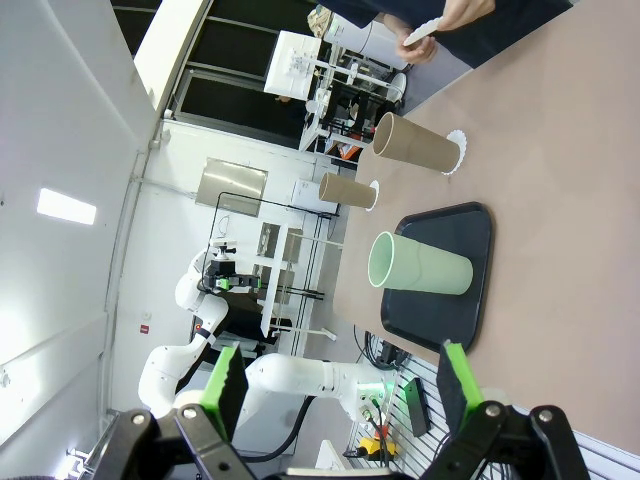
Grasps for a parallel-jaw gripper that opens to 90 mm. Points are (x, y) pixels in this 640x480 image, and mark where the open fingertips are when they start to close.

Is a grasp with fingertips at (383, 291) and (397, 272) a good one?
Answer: Yes

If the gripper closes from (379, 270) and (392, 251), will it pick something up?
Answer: No

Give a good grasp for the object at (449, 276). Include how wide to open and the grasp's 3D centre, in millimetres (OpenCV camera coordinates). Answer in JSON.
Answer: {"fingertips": [[401, 292], [410, 233]], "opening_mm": 90, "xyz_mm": [126, 22, 526]}

